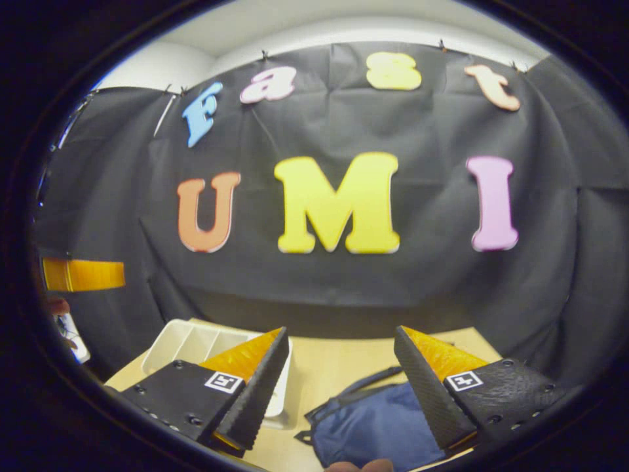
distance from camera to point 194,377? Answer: Roughly 6.3cm.
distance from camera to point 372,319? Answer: Roughly 57.8cm.
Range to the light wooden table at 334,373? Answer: Roughly 48.0cm.
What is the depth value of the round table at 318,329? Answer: I can't see the round table here.
